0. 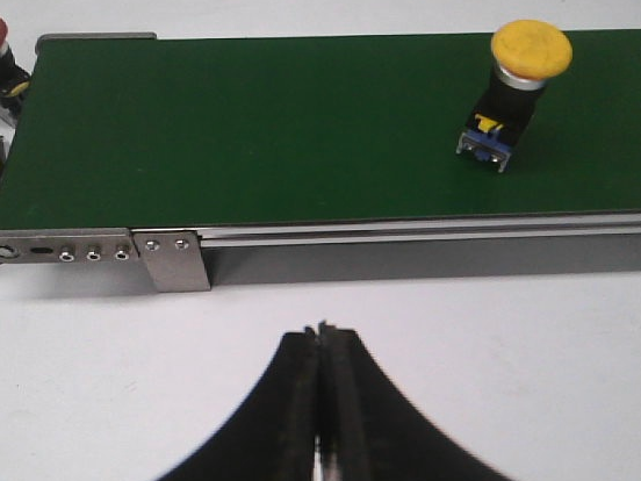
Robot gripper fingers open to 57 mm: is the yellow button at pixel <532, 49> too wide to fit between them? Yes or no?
no
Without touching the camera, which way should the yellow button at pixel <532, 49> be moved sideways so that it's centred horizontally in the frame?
left
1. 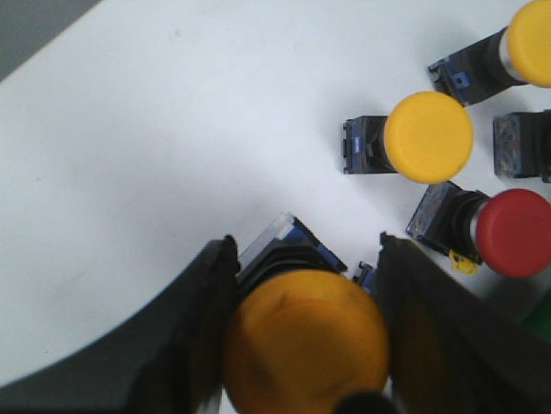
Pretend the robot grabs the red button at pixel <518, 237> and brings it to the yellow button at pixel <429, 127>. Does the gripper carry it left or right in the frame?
left
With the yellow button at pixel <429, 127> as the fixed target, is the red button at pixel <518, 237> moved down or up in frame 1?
up
